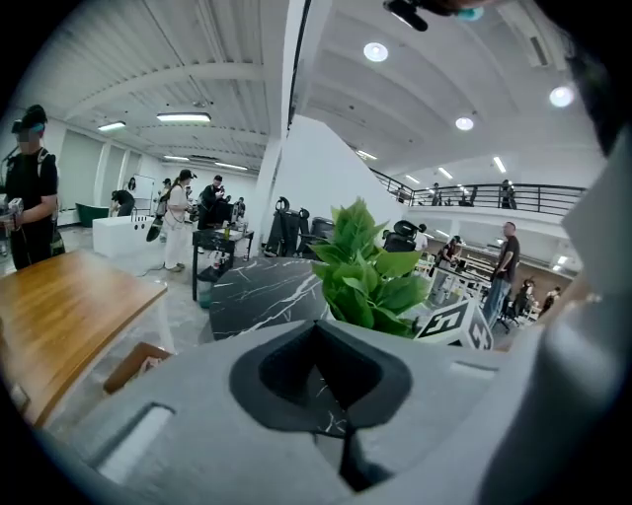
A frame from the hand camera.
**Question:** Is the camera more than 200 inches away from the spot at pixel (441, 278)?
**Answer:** No.

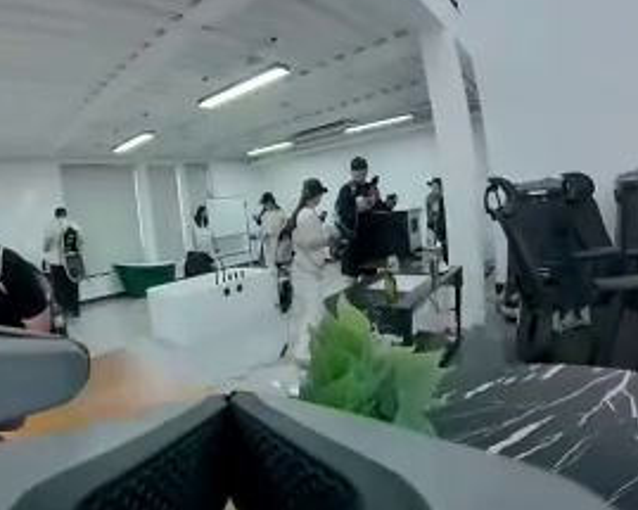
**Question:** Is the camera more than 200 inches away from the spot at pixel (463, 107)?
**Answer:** No.

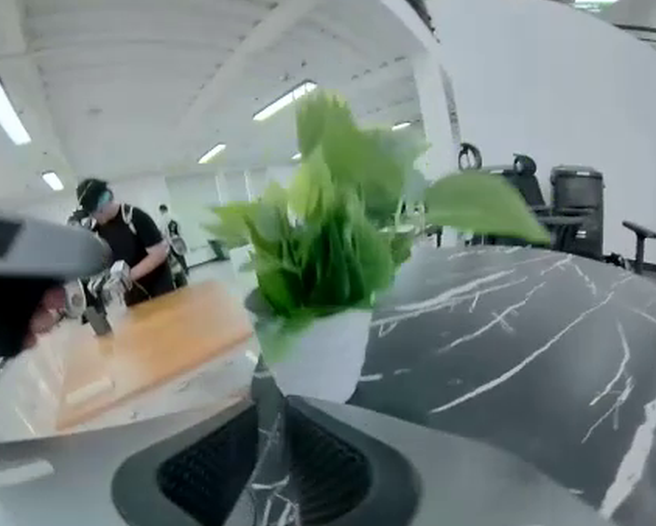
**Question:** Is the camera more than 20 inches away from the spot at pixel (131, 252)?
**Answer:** Yes.

